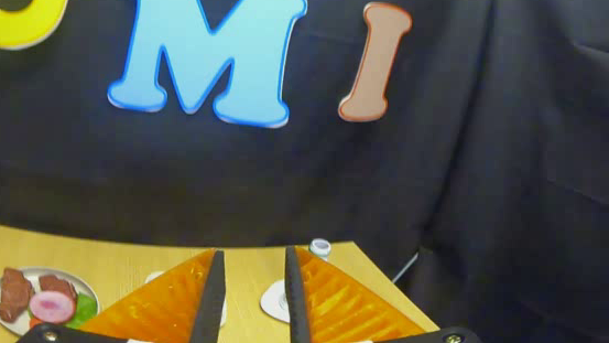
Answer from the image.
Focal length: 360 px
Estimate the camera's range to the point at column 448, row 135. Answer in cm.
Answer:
About 95.8 cm from the camera.
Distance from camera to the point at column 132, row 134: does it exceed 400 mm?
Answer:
yes
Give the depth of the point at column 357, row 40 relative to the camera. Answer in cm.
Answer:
Maybe 74.8 cm.
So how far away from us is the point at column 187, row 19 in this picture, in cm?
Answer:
58.0 cm or so.
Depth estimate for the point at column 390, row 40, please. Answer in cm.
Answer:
It's roughly 78.4 cm from the lens.
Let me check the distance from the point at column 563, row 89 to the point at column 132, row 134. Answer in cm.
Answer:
Best guess: 99.6 cm.
